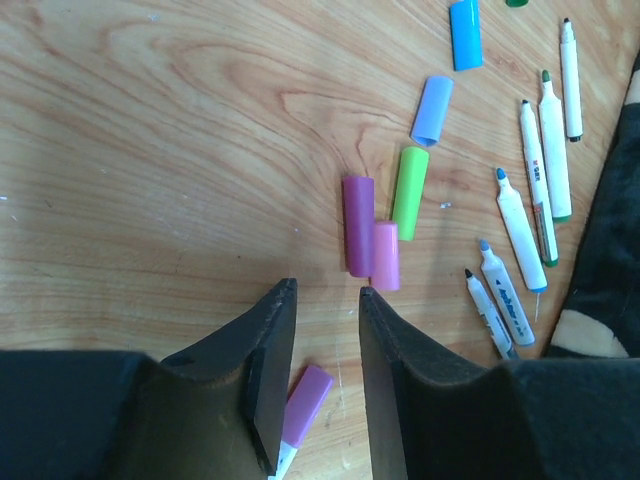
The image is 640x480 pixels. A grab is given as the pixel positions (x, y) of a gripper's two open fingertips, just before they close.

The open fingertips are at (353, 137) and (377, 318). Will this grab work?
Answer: Yes

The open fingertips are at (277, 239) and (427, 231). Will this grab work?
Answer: No

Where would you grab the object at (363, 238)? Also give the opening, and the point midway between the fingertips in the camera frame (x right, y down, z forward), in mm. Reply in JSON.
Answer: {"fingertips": [[351, 130], [376, 324]], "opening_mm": 88, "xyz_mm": [17, -4, 170]}

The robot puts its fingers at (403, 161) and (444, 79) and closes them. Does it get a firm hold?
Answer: No

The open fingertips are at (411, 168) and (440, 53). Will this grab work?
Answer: No

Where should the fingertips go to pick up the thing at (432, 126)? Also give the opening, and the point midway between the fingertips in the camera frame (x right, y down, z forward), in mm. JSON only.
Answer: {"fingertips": [[403, 96], [445, 123]], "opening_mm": 33, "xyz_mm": [47, -63, 184]}

